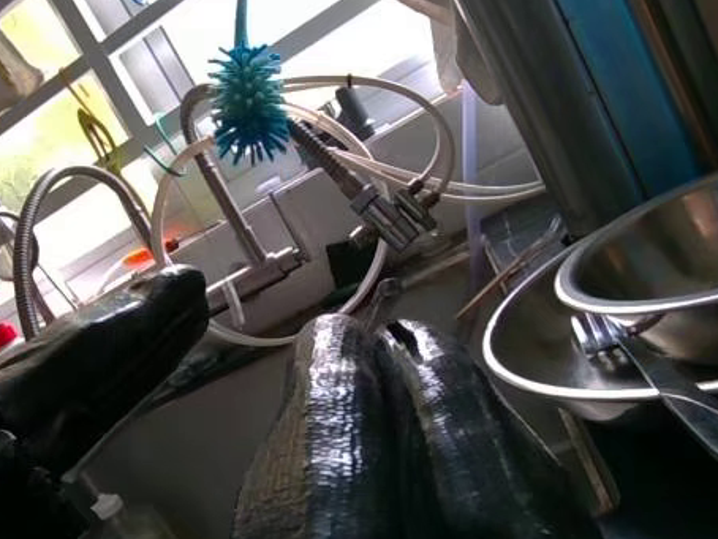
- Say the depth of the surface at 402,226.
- 46.8 centimeters
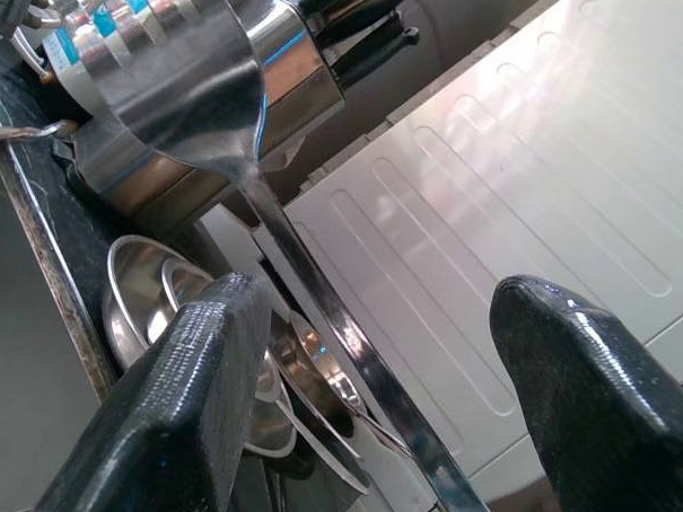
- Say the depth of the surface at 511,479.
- 56.8 centimeters
